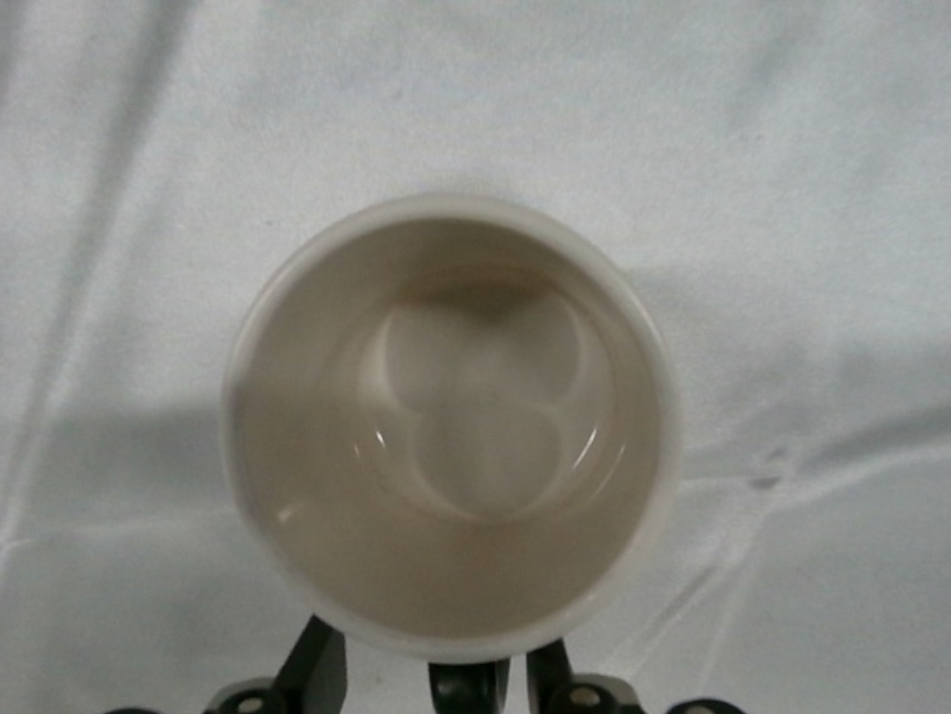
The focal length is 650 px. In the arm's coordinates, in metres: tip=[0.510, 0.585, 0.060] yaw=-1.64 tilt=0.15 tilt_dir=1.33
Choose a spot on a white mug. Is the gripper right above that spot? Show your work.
White mug: pixel (452, 417)
Where the gripper would land: (434, 639)
Offset right in the image ≈ -0.003 m
Offset up in the image ≈ 0.052 m
Image right, in the arm's axes = (cos(yaw), sin(yaw)) = (cos(-1.64), sin(-1.64)) = (-0.069, -0.998)
Image up, in the arm's axes = (-sin(yaw), cos(yaw)) = (0.998, -0.069)
Move = offset right * image right + offset up * image up = -0.003 * (-0.069, -0.998) + 0.052 * (0.998, -0.069) = (0.052, -0.001) m
Target = tip + move = (0.510, 0.585) + (0.052, -0.001) = (0.562, 0.584) m
Length of the move = sqrt(0.052^2 + (-0.001)^2) = 0.052 m
Lined up (within 0.02 m)? 0.052 >= 0.02, so no
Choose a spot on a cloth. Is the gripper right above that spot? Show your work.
Cloth: pixel (786, 166)
Where the gripper would land: (434, 639)
Offset right in the image ≈ 0.100 m
Offset up in the image ≈ 0.129 m
Image right, in the arm's axes = (cos(yaw), sin(yaw)) = (cos(-1.64), sin(-1.64)) = (-0.069, -0.998)
Image up, in the arm's axes = (-sin(yaw), cos(yaw)) = (0.998, -0.069)
Move = offset right * image right + offset up * image up = 0.100 * (-0.069, -0.998) + 0.129 * (0.998, -0.069) = (0.122, -0.109) m
Target = tip + move = (0.510, 0.585) + (0.122, -0.109) = (0.632, 0.476) m
Length of the move = sqrt(0.122^2 + (-0.109)^2) = 0.164 m
Lined up (within 0.02 m)? 0.164 >= 0.02, so no
